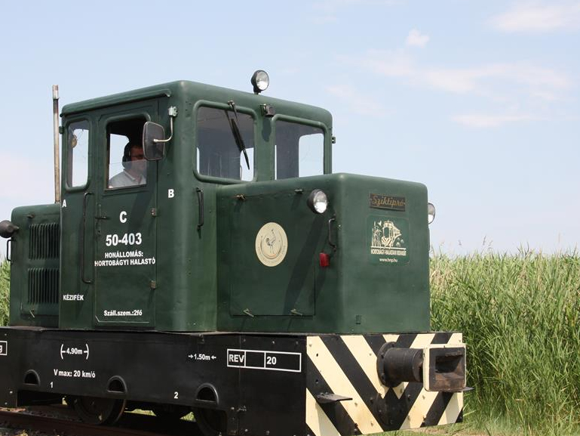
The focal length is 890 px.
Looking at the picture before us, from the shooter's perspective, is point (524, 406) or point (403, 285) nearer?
point (403, 285)

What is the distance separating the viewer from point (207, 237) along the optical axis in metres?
7.18

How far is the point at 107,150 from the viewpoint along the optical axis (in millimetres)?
7643

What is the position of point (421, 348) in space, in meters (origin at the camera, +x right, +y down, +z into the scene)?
(0.96, 0.96, 6.55)

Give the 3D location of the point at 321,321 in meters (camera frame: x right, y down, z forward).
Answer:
(0.23, 0.76, 6.52)

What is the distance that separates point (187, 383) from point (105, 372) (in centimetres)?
97

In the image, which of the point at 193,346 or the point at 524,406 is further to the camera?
the point at 524,406

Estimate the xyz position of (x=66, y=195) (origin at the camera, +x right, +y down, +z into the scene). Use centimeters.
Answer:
(-201, -20, 795)

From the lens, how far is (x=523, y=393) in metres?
8.61

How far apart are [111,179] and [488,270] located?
15.7 feet

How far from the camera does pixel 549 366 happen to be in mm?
8621

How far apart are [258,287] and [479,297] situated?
11.4ft

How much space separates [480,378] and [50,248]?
455 centimetres

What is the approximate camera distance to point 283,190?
681 cm

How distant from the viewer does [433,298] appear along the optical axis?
10.0m

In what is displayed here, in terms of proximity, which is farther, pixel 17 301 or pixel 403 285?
pixel 17 301

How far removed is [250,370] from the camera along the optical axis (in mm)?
6436

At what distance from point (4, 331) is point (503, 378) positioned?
4.86m

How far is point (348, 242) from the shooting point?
6.52 metres

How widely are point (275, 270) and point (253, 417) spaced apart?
113 centimetres

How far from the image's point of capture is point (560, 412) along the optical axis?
846 centimetres
